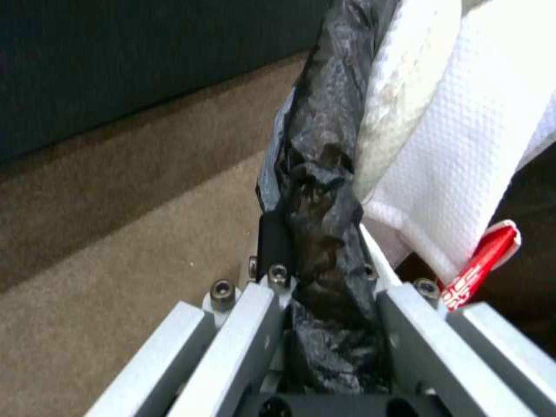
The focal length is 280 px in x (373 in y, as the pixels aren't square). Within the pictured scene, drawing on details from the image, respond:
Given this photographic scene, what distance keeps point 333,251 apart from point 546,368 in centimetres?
5.3

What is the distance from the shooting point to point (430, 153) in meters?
0.165

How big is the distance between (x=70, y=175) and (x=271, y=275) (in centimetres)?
46.3

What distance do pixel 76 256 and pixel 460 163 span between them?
45.5 cm

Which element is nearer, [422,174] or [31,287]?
[422,174]

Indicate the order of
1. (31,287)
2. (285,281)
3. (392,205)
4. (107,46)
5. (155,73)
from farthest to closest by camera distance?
(31,287), (155,73), (107,46), (392,205), (285,281)

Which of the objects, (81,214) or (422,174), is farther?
(81,214)

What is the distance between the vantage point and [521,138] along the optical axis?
132 millimetres

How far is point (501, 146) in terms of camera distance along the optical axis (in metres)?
0.138

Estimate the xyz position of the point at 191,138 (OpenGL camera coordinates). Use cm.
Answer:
(-15.4, 9.4, -51.1)

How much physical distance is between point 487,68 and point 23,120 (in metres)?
0.312

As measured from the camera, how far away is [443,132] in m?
0.155

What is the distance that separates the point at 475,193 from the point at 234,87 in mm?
505

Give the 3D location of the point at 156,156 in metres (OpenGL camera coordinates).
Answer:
(-0.206, 0.065, -0.480)

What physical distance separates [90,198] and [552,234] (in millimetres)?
525

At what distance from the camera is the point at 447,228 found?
0.543ft

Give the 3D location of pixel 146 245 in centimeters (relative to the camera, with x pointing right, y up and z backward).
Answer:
(-19.6, -4.4, -42.2)

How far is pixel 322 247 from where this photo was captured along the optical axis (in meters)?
0.089

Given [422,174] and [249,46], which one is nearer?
[422,174]

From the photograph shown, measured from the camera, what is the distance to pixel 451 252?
16.6 cm

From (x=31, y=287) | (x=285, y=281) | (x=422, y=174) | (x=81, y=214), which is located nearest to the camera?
(x=285, y=281)

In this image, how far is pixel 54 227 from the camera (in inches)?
15.63

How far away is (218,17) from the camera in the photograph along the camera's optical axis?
0.295 metres
